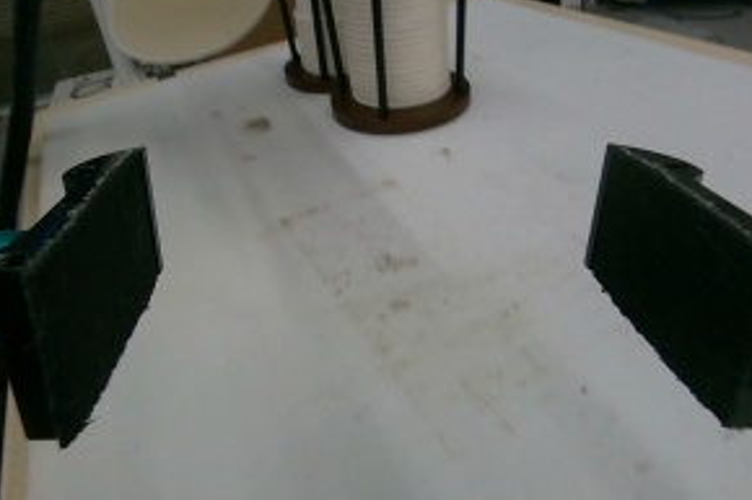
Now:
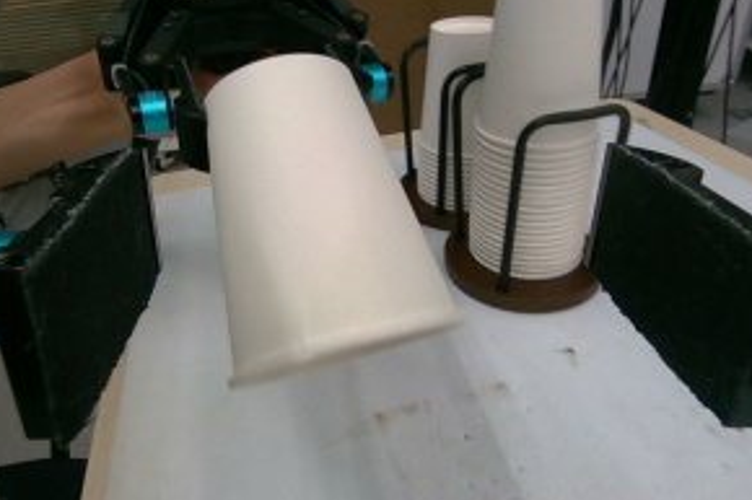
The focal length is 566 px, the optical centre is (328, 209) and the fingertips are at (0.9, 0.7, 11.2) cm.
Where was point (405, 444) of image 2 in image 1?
[309, 233]
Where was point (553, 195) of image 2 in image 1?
[411, 19]
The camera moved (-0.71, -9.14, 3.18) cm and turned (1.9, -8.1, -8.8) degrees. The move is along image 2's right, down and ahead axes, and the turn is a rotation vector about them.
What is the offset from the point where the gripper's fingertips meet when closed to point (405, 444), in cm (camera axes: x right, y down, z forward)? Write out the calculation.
In image 1: (309, 233)
Lens distortion: small
Without the rotation = (309, 233) rotated by (-1.9, 8.1, 8.8) degrees = (384, 255)
Disparity in y = 255 - 444 = -189 px
Pixels from centre = 255 - 209 = 46 px
Depth = (focal length * move down - pixels from centre * move ahead) / disparity = (566 * (-9.14) - 46 * 3.18) / (-189) = (-5173.24 - 146.28) / (-189) = -5319.52 / (-189) = 28.1 cm
Right of the camera ~ 3.9 cm
Down from the camera ~ 11.8 cm
From the fingertips = (right, down, depth) - fingertips = (3.9, 11.8, 28.1) - (0.9, 0.7, 11.2) = (3.0, 11.1, 16.9) cm
Between the fingers? no
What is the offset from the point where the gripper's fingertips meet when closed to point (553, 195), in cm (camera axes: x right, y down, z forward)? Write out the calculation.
In image 1: (411, 19)
Lens distortion: small
Without the rotation = (411, 19) rotated by (-1.9, 8.1, 8.8) degrees = (521, 55)
Disparity in y = 55 - 195 = -140 px
Pixels from centre = 55 - 209 = -154 px
Depth = (focal length * move down - pixels from centre * move ahead) / disparity = (566 * (-9.14) - (-154) * 3.18) / (-140) = (-5173.24 - (-489.72)) / (-140) = -4683.52 / (-140) = 33.5 cm
Right of the camera = (x - centre x) * depth / focal length = (553 - 328) * 33.5 / 566 = 13.3 cm
Down from the camera = (y - centre y) * depth / focal length = (195 - 209) * 33.5 / 566 = -0.8 cm
From the fingertips = (right, down, depth) - fingertips = (13.3, -0.8, 33.5) - (0.9, 0.7, 11.2) = (12.4, -1.5, 22.3) cm
Between the fingers? no
